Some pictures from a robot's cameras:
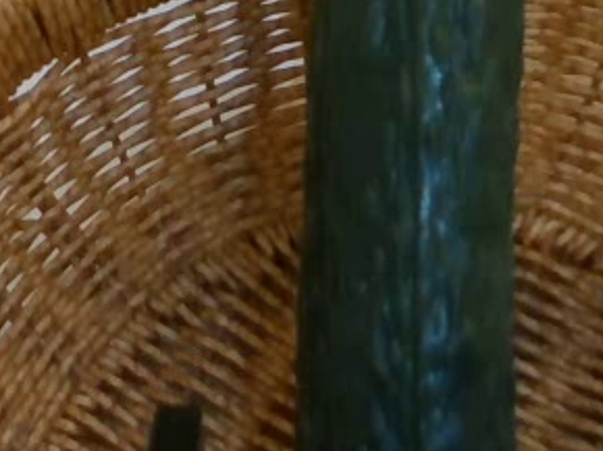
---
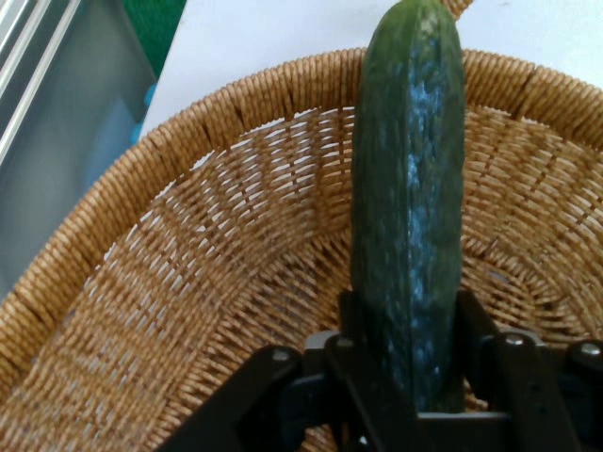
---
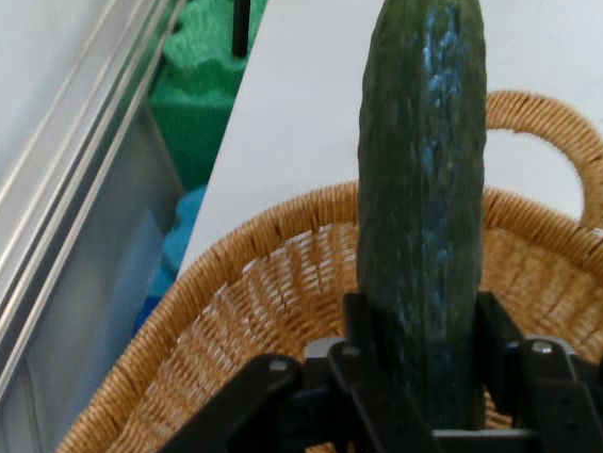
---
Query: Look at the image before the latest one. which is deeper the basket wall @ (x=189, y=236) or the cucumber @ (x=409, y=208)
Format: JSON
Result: {"estimate": "basket wall"}
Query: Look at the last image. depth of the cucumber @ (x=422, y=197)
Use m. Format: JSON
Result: {"estimate_m": 0.152}
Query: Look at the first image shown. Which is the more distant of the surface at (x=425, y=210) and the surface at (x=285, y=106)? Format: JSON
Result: {"estimate": "surface at (x=285, y=106)"}
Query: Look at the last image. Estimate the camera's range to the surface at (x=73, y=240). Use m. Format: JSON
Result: {"estimate_m": 0.544}
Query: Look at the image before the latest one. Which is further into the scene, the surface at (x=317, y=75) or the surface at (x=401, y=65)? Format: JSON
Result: {"estimate": "surface at (x=317, y=75)"}
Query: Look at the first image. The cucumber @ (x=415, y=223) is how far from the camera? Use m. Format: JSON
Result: {"estimate_m": 0.215}
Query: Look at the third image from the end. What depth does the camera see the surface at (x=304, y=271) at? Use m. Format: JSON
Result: {"estimate_m": 0.231}
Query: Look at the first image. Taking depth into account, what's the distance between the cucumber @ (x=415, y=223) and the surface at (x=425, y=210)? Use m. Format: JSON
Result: {"estimate_m": 0.003}
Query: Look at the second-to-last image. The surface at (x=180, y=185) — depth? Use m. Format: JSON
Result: {"estimate_m": 0.231}
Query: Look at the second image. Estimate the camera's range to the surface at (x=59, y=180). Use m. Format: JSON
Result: {"estimate_m": 0.606}
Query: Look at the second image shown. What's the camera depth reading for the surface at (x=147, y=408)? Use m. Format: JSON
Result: {"estimate_m": 0.235}
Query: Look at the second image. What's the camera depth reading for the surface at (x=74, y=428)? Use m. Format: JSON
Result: {"estimate_m": 0.221}
